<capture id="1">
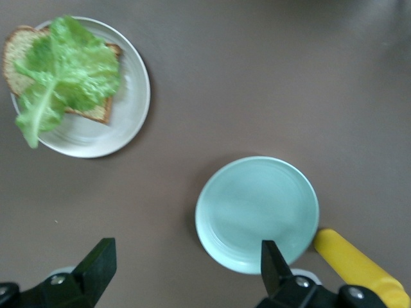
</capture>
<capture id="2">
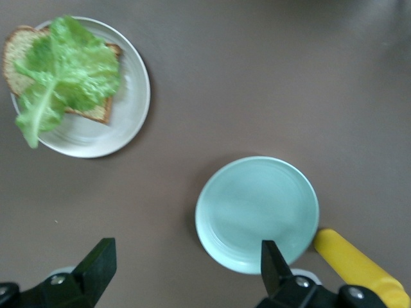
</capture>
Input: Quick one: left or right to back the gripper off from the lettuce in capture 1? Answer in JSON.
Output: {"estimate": "right"}
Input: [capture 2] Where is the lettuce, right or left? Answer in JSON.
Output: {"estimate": "left"}
